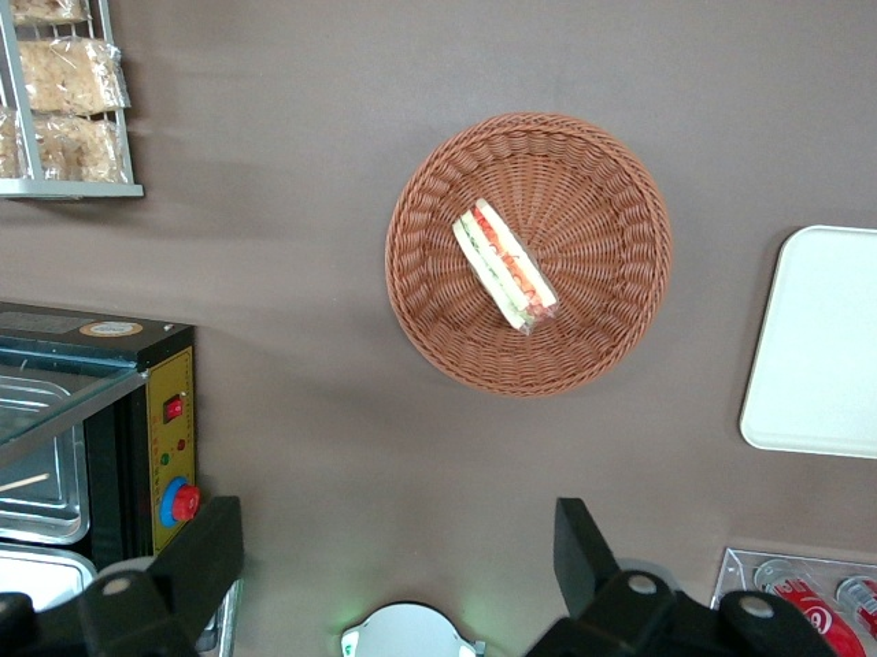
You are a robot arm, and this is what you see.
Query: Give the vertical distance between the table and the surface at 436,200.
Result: 0.8 in.
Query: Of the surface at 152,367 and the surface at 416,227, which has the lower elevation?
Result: The surface at 416,227.
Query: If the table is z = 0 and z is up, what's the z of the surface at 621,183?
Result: 1.6 in.
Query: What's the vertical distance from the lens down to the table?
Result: 23.9 in.
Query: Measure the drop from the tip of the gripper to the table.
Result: 18.2 in.
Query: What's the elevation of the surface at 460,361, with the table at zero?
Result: 1.5 in.
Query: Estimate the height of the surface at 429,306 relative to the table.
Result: 0.7 in.
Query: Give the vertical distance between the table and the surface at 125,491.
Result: 5.0 in.
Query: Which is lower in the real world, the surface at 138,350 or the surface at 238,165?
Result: The surface at 238,165.
